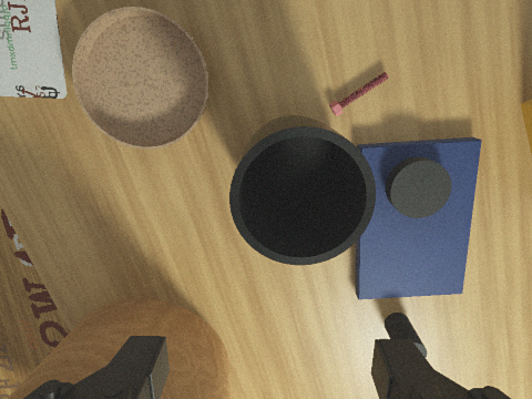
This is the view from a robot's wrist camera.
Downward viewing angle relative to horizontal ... 71°
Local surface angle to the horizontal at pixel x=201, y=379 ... 85°
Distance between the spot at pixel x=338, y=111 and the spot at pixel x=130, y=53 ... 101 mm
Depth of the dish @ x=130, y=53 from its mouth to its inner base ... 9 mm
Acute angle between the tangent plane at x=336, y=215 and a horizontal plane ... 89°
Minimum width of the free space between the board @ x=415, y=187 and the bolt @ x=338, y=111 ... 18 mm
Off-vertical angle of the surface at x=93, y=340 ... 5°
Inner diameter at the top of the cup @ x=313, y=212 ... 47 mm
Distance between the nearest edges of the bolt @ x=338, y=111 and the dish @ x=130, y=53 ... 58 mm
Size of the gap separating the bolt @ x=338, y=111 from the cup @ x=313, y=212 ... 7 mm
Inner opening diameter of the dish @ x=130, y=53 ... 59 mm
